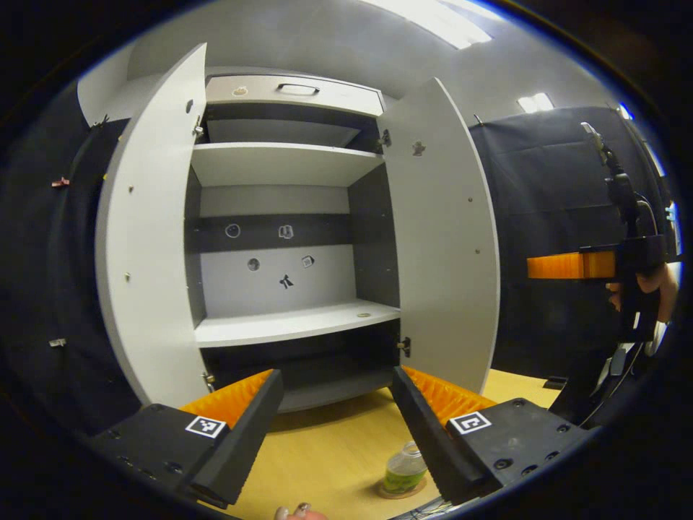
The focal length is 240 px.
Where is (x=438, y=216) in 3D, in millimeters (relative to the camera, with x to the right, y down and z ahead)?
(182, -98, 424)

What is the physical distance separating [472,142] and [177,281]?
1.894ft

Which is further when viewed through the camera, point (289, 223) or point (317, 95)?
point (289, 223)

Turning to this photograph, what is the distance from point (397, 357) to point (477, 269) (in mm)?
371

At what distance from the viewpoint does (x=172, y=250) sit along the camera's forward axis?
28.7 centimetres

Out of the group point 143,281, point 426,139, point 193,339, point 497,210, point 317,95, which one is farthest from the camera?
point 497,210

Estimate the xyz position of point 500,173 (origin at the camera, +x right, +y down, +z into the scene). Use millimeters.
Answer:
(819, -515, 942)

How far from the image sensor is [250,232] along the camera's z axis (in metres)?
0.658

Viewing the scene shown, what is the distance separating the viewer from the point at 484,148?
98.0 cm

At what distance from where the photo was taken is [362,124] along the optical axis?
0.595 m

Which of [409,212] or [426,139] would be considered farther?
[409,212]

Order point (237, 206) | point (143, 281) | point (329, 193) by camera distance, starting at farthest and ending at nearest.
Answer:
point (329, 193)
point (237, 206)
point (143, 281)

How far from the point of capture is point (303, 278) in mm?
725

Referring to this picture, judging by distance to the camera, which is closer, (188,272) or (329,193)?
(188,272)

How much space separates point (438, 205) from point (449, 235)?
0.239 feet

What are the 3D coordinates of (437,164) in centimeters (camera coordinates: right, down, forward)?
(18.4, -21.7, 40.3)

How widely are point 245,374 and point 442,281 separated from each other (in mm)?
605

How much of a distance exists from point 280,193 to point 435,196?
0.490 meters

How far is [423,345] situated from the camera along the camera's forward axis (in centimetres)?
48.3

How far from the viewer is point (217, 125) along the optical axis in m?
0.483

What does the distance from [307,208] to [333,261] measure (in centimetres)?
21.9

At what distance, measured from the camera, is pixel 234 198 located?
2.101 ft

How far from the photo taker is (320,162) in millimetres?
567
